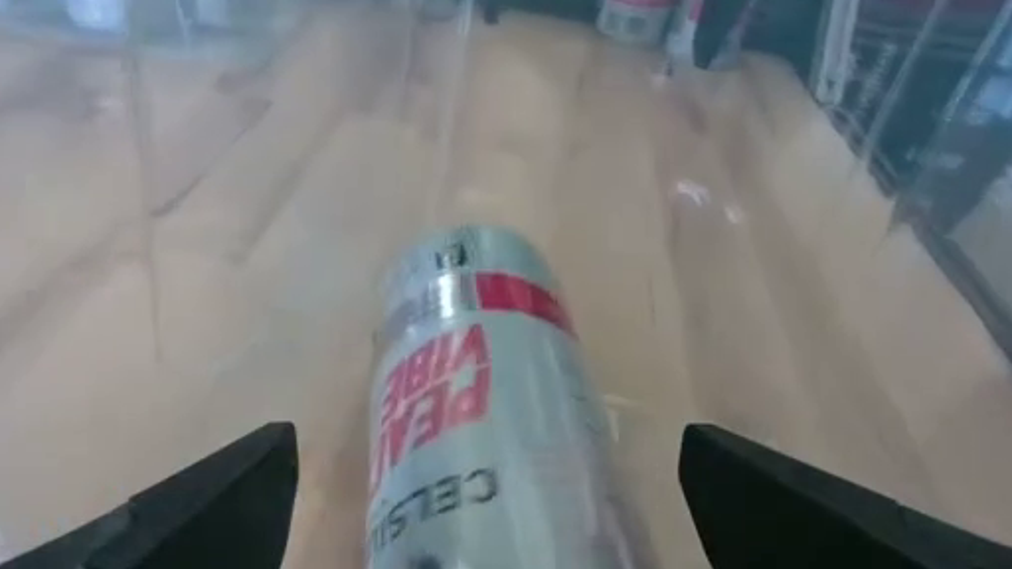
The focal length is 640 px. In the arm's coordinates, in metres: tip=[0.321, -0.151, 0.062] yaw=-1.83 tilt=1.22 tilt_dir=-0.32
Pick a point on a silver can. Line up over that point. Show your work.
Silver can: at (459, 469)
Spot straight below the gripper: (488, 464)
Gap right in the image ≈ -0.005 m
Gap up in the image ≈ 0.000 m
Image right, in the arm's axes = (cos(yaw), sin(yaw)) = (cos(-1.83), sin(-1.83)) = (-0.256, -0.967)
Image up, in the arm's axes = (-sin(yaw), cos(yaw)) = (0.967, -0.256)
Move = gap right · image right + gap up · image up = -0.005 · (-0.256, -0.967) + 0.000 · (0.967, -0.256) = (0.001, 0.005) m
Target = tip + move = (0.321, -0.151) + (0.001, 0.005) = (0.322, -0.146) m
Length of the move = √(0.001² + 0.005²) = 0.005 m
Already lined up (within 0.02 m)? 0.005 < 0.02, so yes
